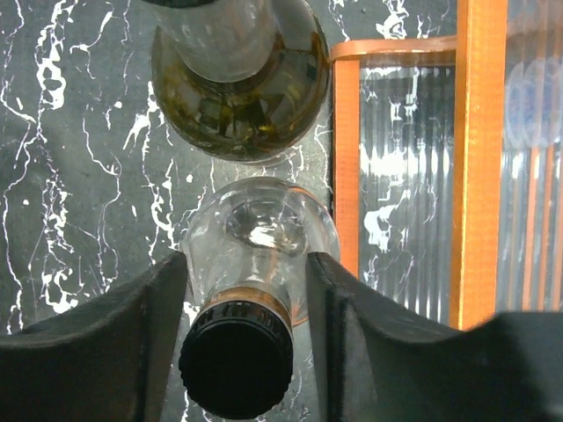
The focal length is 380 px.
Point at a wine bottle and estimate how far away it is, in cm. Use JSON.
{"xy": [239, 61], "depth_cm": 10.4}
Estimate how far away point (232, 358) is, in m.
0.10
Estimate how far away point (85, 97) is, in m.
0.34
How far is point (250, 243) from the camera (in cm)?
16.8
